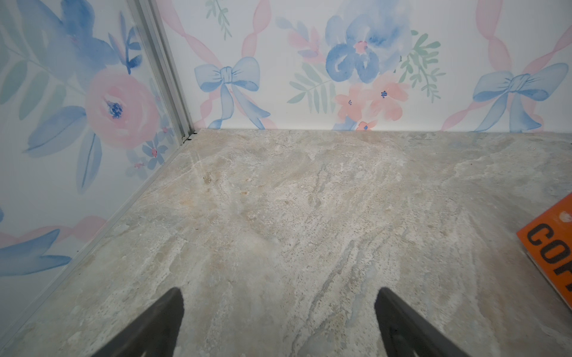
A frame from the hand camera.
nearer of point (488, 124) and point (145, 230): point (145, 230)
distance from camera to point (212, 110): 0.479 meters
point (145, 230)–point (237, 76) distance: 0.333 meters
